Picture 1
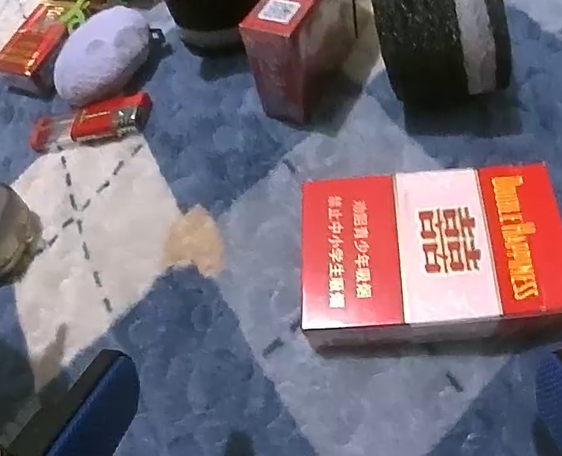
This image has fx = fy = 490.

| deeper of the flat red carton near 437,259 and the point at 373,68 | The point at 373,68 |
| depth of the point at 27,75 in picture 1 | 27.7 centimetres |
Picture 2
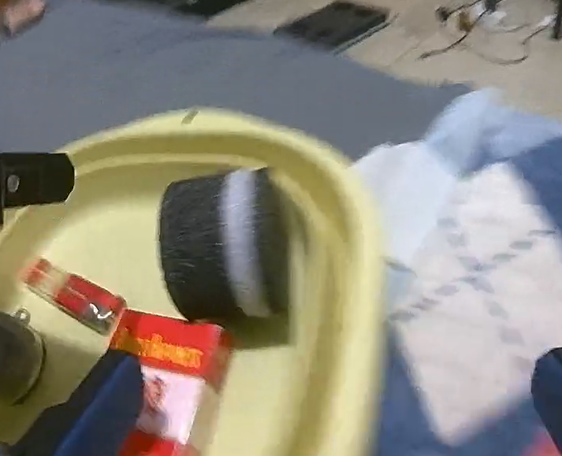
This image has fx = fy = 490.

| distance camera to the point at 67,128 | 39.0 centimetres |
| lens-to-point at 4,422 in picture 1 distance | 19.4 centimetres |
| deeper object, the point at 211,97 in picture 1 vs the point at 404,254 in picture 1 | The point at 211,97 in picture 1 |
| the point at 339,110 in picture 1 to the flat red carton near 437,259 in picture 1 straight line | 10.2 centimetres |
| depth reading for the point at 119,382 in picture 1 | 9.9 centimetres |
